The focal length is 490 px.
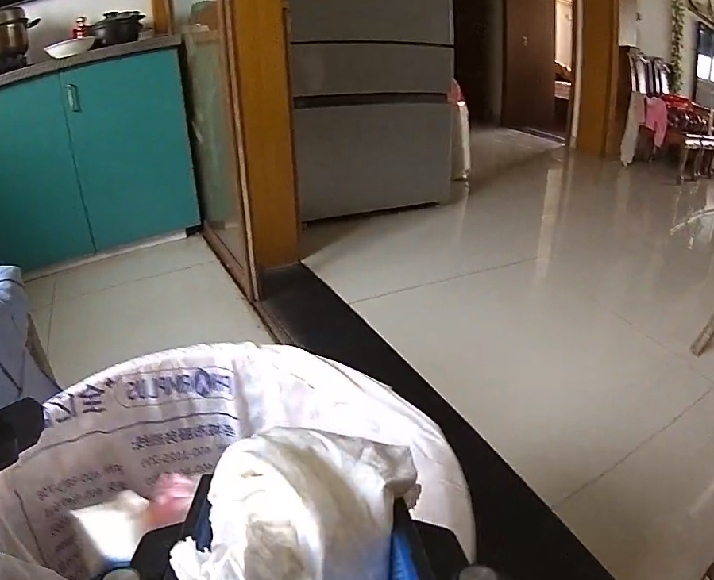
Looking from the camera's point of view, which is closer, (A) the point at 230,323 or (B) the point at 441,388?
(B) the point at 441,388

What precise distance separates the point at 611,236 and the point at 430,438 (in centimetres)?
204.7

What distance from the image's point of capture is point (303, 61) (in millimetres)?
1552

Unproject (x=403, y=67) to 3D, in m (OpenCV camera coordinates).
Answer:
(0.193, -0.852, 1.731)

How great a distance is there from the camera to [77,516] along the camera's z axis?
24.0 cm

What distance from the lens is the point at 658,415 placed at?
95.7 cm

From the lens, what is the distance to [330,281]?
4.834ft

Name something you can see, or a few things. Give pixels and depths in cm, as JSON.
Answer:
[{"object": "crumpled white tissue", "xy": [308, 525], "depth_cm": 8.7}]

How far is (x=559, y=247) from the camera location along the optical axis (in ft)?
5.835

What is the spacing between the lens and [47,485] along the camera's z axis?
0.249m

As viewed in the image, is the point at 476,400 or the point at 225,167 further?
the point at 225,167

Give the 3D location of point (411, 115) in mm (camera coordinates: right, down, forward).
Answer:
(220, -687, 1830)

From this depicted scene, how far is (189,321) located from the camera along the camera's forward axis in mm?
1270

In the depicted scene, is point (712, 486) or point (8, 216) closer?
point (712, 486)

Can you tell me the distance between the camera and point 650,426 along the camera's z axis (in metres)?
0.927

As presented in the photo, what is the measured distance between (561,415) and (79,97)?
66.63 inches

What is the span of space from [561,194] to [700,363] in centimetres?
148.2

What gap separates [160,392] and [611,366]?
1133 millimetres
